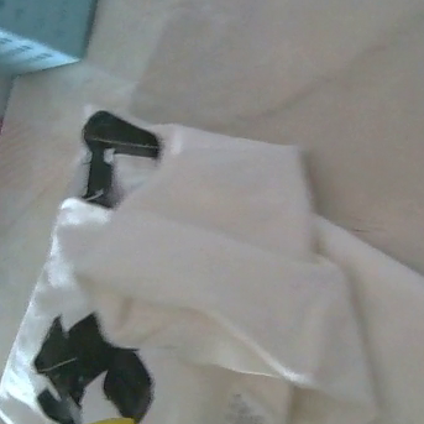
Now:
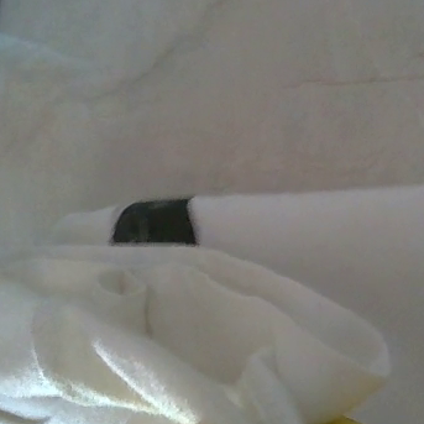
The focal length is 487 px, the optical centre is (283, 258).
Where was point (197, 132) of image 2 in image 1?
[332, 176]
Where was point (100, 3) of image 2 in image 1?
[220, 41]
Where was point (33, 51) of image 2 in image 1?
[126, 83]
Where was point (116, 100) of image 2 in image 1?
[227, 137]
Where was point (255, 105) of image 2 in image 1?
[416, 154]
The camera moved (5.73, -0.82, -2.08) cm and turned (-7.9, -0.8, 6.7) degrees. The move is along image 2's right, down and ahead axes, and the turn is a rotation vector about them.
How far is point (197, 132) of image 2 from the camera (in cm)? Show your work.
In image 1: (332, 176)
Lens distortion: small
Without the rotation = (332, 176) rotated by (7.9, 0.8, -6.7) degrees = (326, 99)
Parallax in x = 326 - 197 = 129 px
Pixels from centre = 326 - 283 = 43 px
Depth = (focal length * move right - pixels from centre * move ahead) / parallax = (487 * 5.73 - 43 * (-2.08)) / 129 = (2790.51 - (-89.44)) / 129 = 2879.95 / 129 = 22.3 cm
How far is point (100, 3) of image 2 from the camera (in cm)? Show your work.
In image 1: (220, 41)
Lens distortion: small
Without the rotation = (220, 41) rotated by (7.9, 0.8, -6.7) degrees = (192, -35)
Parallax in x = 192 - 100 = 92 px
Pixels from centre = 192 - 283 = -91 px
Depth = (focal length * move right - pixels from centre * move ahead) / parallax = (487 * 5.73 - (-91) * (-2.08)) / 92 = (2790.51 - 189.28) / 92 = 2601.23 / 92 = 28.3 cm
